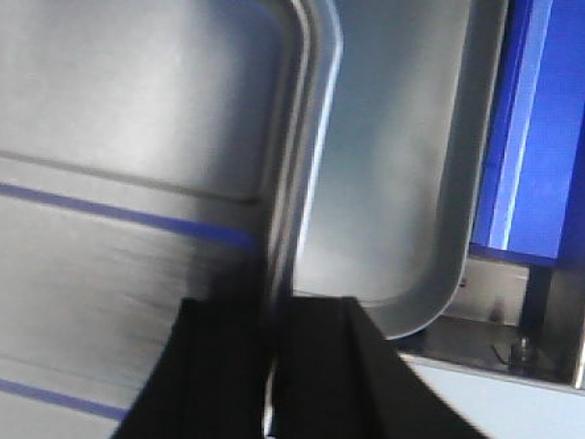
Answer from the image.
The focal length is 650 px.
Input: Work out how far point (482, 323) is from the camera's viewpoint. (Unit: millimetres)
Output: 285mm
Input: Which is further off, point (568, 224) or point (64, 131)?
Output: point (568, 224)
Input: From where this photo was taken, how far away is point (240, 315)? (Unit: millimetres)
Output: 105mm
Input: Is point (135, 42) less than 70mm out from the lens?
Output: no
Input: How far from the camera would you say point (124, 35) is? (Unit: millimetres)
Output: 116mm
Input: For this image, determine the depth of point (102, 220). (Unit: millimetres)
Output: 124mm
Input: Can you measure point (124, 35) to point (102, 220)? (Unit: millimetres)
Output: 35mm
